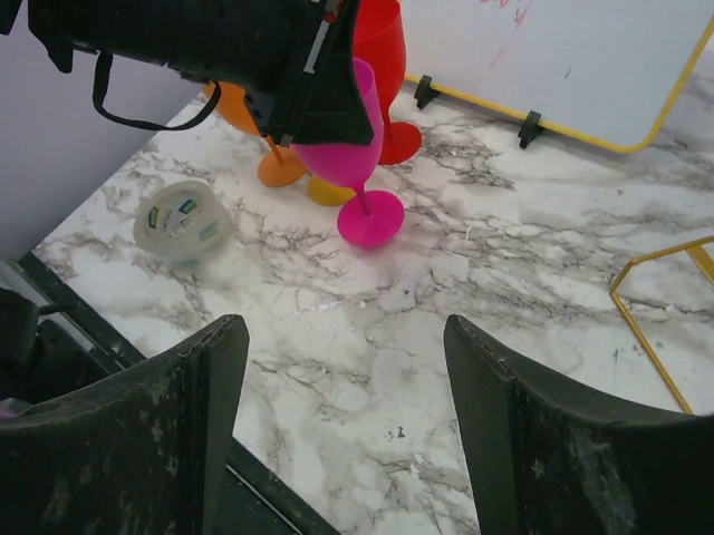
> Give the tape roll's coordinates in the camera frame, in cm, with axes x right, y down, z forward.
-19.3, -4.3, 50.8
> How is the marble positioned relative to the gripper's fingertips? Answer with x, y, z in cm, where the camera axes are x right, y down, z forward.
16.7, -5.2, 30.1
